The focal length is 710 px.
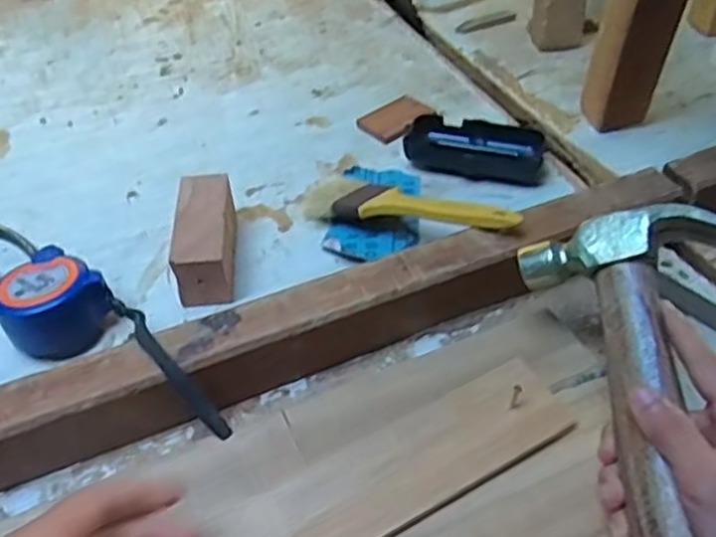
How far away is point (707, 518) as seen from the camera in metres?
0.297

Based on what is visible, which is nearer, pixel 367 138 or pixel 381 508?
pixel 381 508

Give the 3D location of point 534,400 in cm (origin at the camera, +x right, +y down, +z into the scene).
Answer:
(9.6, 7.2, 38.6)

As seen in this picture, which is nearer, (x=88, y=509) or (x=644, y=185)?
(x=88, y=509)

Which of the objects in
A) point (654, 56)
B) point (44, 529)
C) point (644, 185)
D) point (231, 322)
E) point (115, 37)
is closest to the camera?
point (44, 529)

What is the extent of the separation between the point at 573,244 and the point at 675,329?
0.226 ft

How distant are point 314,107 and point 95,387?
14.45 inches

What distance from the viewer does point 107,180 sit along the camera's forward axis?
0.584 meters

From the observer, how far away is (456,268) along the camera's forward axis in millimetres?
429

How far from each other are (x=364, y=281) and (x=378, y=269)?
1.3 cm

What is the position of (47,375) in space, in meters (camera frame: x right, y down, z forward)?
(-0.167, 0.057, 0.380)

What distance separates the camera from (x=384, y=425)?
381mm

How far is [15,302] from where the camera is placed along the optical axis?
1.403 ft

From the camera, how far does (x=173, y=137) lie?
24.64 inches

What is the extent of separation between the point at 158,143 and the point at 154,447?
0.309 metres

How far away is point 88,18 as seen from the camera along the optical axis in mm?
794

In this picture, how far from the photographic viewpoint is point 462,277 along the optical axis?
0.431 meters

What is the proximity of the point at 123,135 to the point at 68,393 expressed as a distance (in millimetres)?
322

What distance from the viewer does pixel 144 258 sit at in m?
0.517

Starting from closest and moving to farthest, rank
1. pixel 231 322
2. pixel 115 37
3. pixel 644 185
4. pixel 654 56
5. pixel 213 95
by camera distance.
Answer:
pixel 231 322, pixel 644 185, pixel 654 56, pixel 213 95, pixel 115 37

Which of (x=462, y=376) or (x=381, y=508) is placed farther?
(x=462, y=376)

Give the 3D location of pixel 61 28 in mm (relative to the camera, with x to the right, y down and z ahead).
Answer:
(-327, -264, 779)

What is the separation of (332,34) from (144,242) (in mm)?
350
